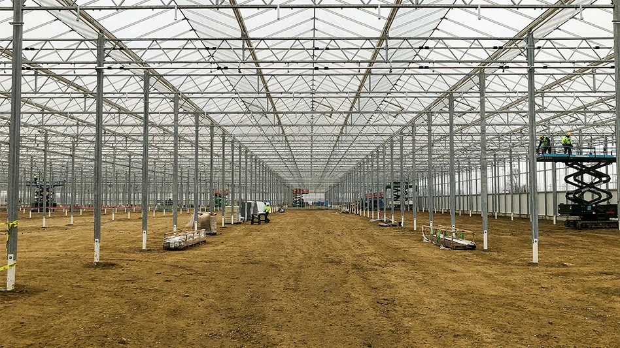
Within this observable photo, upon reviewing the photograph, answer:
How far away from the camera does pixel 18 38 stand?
9930 mm

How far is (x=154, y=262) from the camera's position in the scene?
1404 centimetres

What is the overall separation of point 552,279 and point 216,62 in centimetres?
1216

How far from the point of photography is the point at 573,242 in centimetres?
1995

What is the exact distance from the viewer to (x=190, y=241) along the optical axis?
59.7 ft

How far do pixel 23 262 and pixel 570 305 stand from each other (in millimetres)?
14544

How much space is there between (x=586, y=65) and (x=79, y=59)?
815 inches

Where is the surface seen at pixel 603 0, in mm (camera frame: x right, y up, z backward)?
(9661, 5708, -14742)

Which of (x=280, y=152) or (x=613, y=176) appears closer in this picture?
(x=613, y=176)

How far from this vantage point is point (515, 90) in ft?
72.9

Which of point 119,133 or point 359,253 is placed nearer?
point 359,253

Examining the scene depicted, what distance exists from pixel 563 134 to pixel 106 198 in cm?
5121

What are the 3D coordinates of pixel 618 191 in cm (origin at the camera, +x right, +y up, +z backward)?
(731, -42, -1061)

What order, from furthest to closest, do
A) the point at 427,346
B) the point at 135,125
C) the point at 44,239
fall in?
1. the point at 135,125
2. the point at 44,239
3. the point at 427,346

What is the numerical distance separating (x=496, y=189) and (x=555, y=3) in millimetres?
35389

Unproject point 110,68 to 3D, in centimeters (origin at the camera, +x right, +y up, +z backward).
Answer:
(-638, 338, -1429)

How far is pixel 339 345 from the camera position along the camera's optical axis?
623cm

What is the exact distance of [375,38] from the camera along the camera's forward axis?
1391cm

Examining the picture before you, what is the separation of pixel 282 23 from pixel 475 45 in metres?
7.63

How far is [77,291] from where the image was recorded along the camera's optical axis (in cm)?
963

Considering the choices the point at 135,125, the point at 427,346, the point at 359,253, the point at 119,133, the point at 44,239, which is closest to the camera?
the point at 427,346

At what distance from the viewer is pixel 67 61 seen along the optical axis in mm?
17297

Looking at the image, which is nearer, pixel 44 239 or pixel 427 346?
pixel 427 346
